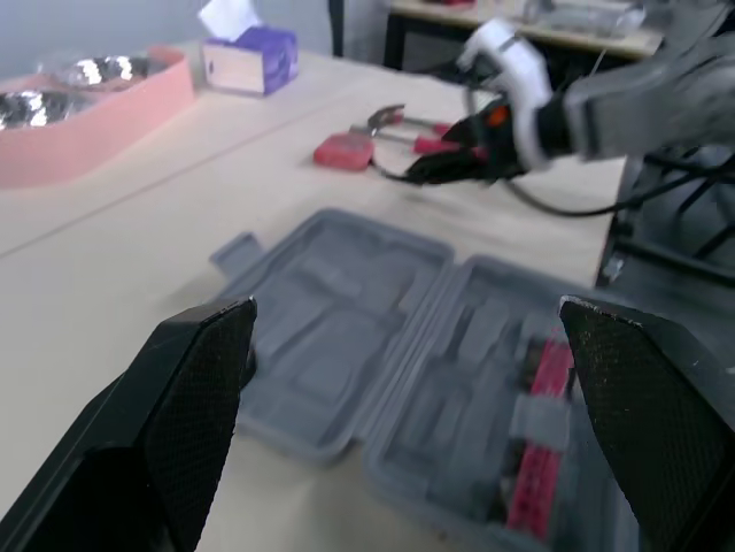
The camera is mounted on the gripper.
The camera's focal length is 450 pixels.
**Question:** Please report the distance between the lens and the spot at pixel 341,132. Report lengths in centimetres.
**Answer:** 56.0 centimetres

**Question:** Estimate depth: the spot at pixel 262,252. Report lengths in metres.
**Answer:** 0.320 metres

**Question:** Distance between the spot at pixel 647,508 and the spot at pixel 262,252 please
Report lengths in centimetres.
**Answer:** 28.1 centimetres

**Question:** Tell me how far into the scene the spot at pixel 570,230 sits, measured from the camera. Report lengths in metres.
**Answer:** 0.412 metres

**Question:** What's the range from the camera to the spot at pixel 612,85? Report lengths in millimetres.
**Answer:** 310 millimetres

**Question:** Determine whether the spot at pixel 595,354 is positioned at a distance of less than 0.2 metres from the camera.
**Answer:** yes

